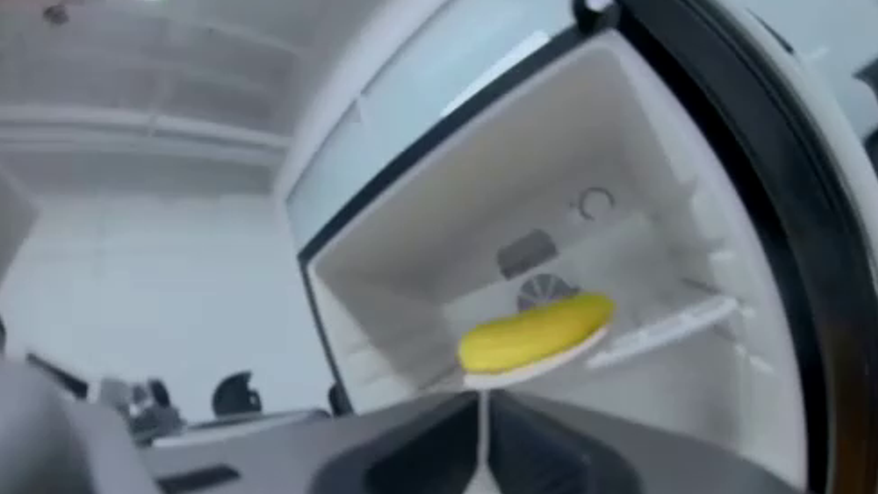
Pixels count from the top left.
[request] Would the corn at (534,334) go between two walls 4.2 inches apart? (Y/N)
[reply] Y.
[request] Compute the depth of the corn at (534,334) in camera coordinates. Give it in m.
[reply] Around 0.228 meters.
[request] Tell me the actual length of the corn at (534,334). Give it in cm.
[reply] Around 14.6 centimeters.
